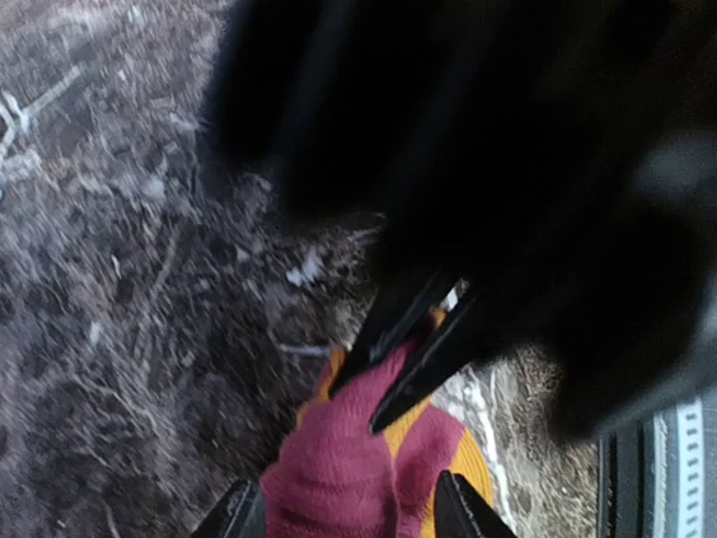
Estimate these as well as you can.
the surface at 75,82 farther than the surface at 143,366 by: 3.1 cm
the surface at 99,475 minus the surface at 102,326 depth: -2.0 cm
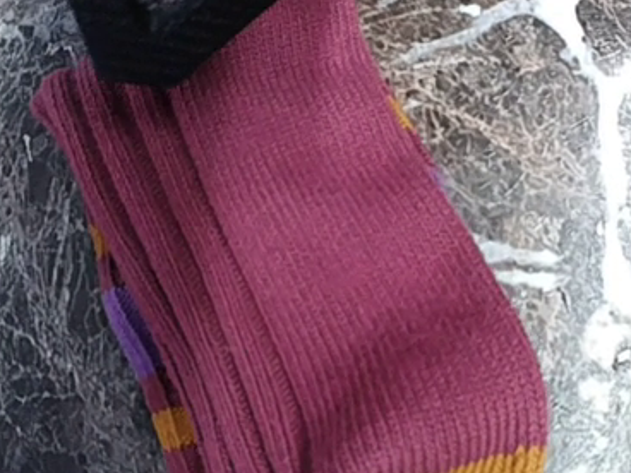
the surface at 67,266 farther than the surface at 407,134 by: 2.2 cm
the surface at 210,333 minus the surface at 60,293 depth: -2.8 cm
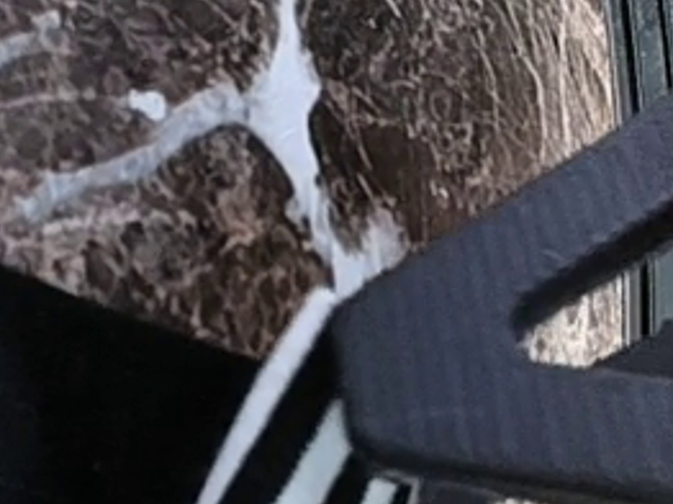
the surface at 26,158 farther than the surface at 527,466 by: 2.3 cm
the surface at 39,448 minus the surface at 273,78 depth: -3.4 cm
